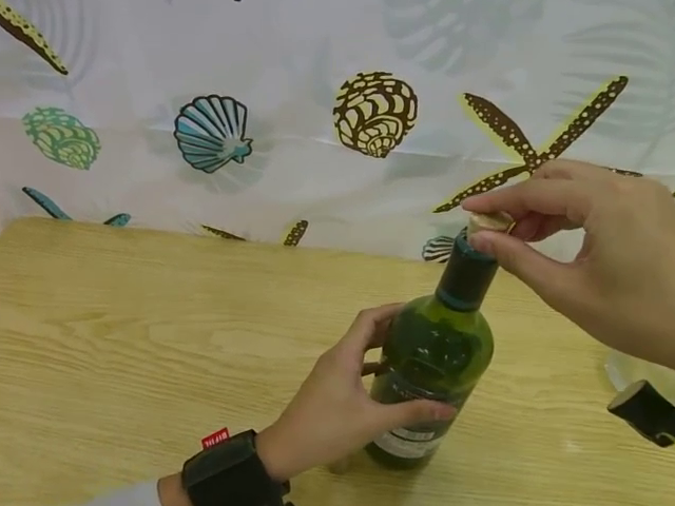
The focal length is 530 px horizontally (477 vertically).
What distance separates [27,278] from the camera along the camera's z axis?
0.617m

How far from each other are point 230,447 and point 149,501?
0.061 m

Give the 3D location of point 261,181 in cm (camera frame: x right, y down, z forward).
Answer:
(-8.8, -9.2, 60.8)

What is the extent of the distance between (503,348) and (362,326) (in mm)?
278

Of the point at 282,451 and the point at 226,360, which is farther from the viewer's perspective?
the point at 226,360

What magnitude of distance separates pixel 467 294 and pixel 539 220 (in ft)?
0.214

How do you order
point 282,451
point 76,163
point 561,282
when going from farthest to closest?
point 76,163
point 282,451
point 561,282

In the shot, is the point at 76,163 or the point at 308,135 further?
the point at 76,163

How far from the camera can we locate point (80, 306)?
598 mm

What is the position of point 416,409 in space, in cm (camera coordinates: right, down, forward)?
(5.4, 11.9, 36.8)

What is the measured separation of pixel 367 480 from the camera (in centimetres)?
48.3

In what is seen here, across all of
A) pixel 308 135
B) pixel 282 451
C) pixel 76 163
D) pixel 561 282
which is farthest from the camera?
pixel 76 163

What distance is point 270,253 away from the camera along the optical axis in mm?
684

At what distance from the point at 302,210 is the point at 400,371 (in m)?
0.318

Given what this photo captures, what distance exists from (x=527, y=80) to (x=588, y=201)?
30.1cm

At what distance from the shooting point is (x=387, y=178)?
0.587 meters

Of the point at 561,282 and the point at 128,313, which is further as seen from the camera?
the point at 128,313

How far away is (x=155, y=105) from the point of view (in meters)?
0.542

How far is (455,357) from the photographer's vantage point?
1.195 feet

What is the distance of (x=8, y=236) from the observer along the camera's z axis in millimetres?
661

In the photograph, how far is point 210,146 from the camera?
57.0 cm

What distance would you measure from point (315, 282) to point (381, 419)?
31.6 cm

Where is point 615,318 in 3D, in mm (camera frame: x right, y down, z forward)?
(115, 30, 226)
